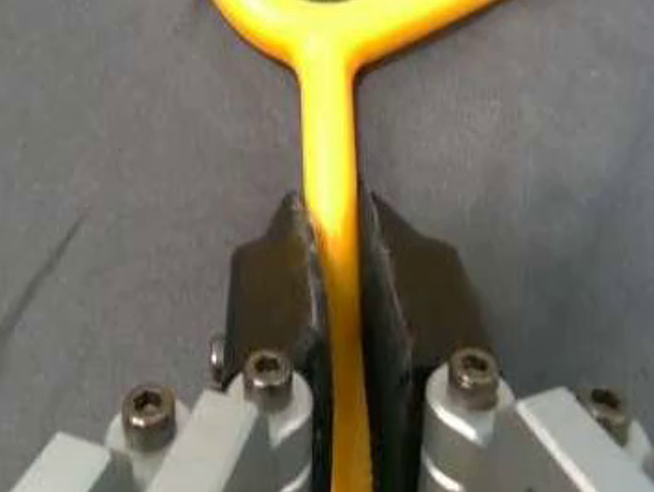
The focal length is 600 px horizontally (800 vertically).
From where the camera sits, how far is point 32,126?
0.500 feet

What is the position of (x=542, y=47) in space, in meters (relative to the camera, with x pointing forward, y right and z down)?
(0.166, 0.057, -0.040)

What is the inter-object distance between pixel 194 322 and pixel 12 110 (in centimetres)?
6.5

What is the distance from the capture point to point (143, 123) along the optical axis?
0.15 metres

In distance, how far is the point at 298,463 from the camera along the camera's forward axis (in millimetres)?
88

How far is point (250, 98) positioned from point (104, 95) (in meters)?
0.04

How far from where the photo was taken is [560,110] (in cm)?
16.4

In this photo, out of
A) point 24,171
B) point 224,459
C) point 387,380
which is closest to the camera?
point 224,459

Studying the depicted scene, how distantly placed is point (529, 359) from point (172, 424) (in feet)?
0.33

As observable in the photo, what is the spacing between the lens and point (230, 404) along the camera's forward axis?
0.08 meters

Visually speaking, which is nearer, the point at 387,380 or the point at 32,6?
the point at 387,380

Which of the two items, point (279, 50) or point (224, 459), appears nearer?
point (224, 459)

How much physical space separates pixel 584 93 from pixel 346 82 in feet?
0.21

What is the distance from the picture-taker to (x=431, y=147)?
0.16 metres

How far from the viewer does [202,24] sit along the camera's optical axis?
0.16 metres

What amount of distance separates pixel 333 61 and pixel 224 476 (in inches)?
3.83

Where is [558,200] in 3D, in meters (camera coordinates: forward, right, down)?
(0.162, 0.060, -0.009)

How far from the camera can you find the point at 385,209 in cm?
12.8

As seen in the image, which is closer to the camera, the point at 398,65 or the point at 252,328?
the point at 252,328

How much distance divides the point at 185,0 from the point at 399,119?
0.203ft

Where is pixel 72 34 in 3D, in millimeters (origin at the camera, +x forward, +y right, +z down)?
(155, -68, -43)

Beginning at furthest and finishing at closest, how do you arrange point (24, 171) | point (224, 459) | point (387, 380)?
1. point (24, 171)
2. point (387, 380)
3. point (224, 459)

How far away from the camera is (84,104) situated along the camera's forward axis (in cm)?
15.4
